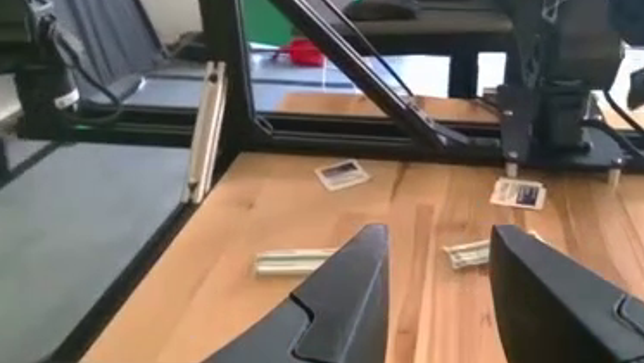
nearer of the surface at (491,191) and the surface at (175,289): The surface at (175,289).
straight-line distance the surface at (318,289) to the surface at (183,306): 39.8 cm.
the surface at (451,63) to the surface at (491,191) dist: 40.9 cm.
